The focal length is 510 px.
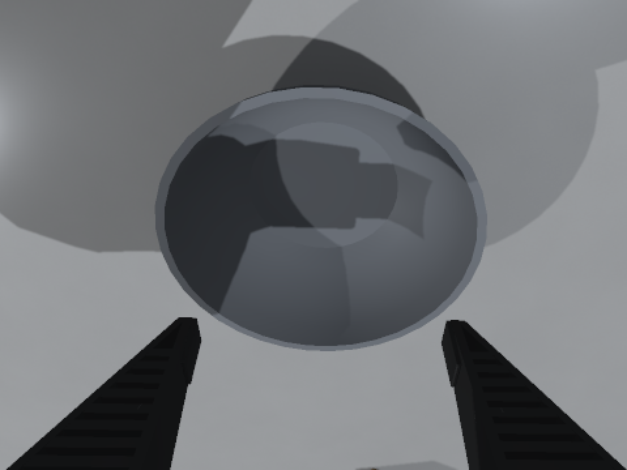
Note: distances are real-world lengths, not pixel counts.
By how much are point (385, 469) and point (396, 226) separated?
199 mm

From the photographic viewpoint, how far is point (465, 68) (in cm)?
16.7

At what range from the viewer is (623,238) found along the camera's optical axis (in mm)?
205

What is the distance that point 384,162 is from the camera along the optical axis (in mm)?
185

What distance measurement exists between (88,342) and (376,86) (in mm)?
194

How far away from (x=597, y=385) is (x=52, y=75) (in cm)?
28.5

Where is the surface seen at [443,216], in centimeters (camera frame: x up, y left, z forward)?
(0.7, -4.6, 18.0)

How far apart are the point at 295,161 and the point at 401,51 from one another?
0.05 meters

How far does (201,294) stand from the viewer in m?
0.19

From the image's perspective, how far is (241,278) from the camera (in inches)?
7.93

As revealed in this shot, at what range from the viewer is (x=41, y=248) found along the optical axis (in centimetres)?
22.5

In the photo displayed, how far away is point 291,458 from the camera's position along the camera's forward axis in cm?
32.3

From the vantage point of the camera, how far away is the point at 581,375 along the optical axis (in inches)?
10.20

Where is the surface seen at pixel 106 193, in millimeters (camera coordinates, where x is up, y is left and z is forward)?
(16, 82, 206)

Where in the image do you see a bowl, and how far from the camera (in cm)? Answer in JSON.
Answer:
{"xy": [320, 218], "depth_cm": 20.2}
